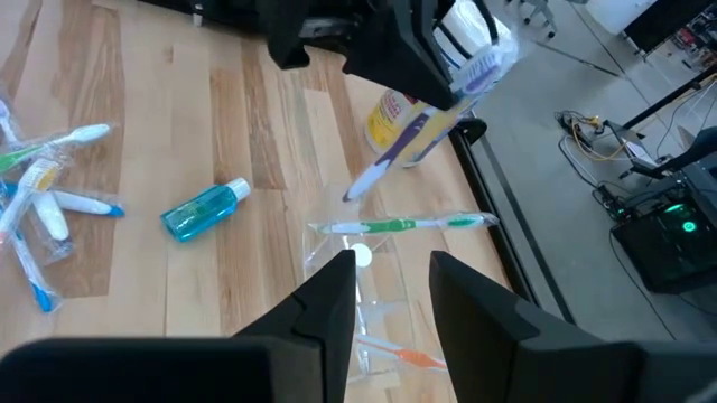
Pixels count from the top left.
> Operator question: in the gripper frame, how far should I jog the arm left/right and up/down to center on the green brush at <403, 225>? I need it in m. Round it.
0.03 m right, 0.09 m down
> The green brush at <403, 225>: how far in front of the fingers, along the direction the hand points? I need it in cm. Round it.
23 cm
